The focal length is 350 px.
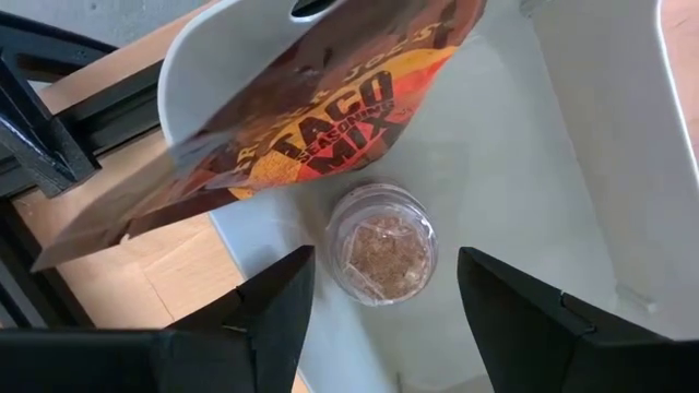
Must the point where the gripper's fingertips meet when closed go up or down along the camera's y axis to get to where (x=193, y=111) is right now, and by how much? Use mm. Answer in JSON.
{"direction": "up", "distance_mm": 43}

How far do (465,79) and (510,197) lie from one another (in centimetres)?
5.9

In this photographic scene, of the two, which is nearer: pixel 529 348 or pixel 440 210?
pixel 529 348

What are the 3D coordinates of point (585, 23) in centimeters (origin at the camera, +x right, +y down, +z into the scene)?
(8.2, -6.3, 12.4)

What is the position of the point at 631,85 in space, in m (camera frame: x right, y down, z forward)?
(0.095, -0.039, 0.119)

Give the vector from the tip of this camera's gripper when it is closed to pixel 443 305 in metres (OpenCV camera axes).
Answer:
(0.037, 0.035, 0.072)

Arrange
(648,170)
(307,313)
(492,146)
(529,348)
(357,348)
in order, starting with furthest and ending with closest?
(357,348), (492,146), (648,170), (307,313), (529,348)

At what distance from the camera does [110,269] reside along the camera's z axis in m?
0.181

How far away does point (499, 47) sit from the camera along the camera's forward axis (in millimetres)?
151

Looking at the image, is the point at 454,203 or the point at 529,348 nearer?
the point at 529,348

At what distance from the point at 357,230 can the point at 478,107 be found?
88 mm

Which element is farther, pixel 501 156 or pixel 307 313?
pixel 501 156

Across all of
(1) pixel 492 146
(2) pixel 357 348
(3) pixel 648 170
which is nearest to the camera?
(3) pixel 648 170

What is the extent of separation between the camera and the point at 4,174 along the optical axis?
0.499 ft

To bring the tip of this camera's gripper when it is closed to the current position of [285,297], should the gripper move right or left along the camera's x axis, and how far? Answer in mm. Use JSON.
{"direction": "left", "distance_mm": 25}

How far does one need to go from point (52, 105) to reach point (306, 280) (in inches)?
6.29

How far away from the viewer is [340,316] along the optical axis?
0.587ft

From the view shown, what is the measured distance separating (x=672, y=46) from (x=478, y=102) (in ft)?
0.288

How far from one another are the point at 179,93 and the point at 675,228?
0.561 ft

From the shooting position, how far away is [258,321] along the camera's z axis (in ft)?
0.205

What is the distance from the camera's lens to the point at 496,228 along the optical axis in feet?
0.565

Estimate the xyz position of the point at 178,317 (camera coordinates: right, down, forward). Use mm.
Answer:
(-93, 62, 187)

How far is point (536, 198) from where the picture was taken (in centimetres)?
16.8

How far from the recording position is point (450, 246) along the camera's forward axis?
0.174m

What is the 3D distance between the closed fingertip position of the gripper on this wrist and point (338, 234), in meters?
0.018

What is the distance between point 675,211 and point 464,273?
8.9 cm

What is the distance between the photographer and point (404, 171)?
0.545ft
